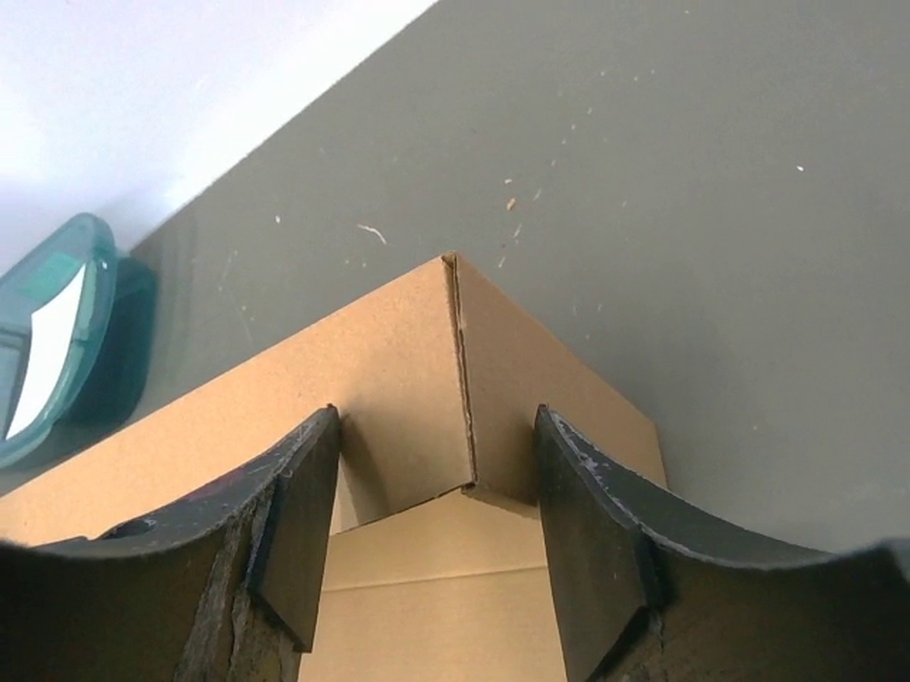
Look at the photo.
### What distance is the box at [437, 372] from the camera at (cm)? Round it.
13 cm

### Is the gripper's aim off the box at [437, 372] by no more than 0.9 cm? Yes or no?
No

